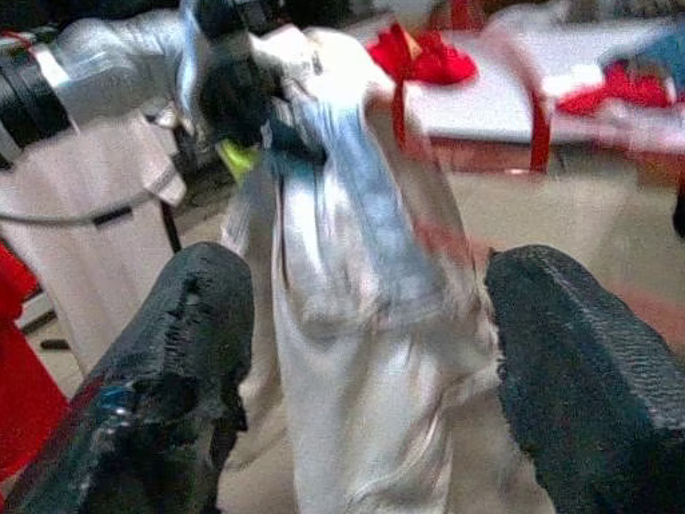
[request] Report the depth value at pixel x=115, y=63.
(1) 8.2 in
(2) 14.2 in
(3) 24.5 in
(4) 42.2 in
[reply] 2
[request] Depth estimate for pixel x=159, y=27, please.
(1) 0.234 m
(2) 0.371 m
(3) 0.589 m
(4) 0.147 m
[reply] 2
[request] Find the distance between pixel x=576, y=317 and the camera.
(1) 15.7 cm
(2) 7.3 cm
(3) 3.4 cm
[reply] 2
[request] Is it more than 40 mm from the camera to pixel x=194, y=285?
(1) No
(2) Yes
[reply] 2
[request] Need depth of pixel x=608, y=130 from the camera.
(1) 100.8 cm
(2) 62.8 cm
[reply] 2
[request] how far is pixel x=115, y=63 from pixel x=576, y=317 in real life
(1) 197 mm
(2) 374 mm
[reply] 2
